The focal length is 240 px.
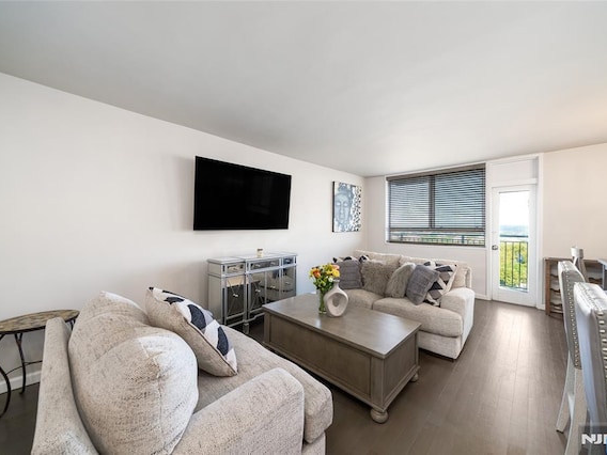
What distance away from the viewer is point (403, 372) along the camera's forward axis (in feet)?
6.13

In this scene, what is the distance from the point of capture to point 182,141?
2.82 m

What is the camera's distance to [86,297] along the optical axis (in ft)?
7.26

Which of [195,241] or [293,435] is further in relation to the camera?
[195,241]

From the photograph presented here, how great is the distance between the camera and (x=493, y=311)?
12.0 ft

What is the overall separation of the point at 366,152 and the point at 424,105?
145cm

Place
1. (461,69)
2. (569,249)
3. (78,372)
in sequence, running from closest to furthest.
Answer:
(78,372)
(461,69)
(569,249)

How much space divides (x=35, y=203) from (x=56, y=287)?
716 mm

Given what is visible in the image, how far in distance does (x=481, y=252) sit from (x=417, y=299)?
8.44 ft

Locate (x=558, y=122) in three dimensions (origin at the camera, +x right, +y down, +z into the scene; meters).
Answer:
(2.74, -1.13, 2.59)

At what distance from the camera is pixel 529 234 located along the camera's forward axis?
3861 millimetres

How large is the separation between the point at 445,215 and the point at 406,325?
3400 millimetres

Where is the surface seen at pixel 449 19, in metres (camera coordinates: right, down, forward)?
(0.79, -1.12, 1.31)

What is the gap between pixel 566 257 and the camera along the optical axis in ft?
11.5

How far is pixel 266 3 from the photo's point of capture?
1241 mm

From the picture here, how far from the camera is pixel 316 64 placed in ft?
5.54

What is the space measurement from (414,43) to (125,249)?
2940mm

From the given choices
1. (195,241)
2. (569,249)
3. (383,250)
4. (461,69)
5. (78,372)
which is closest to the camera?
(78,372)

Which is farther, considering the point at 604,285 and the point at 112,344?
the point at 604,285

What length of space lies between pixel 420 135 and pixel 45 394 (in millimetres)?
3571

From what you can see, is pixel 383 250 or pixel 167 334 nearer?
pixel 167 334

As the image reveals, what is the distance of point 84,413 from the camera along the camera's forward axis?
29.5 inches

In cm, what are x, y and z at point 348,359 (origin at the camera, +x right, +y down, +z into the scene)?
(34, 97, 178)
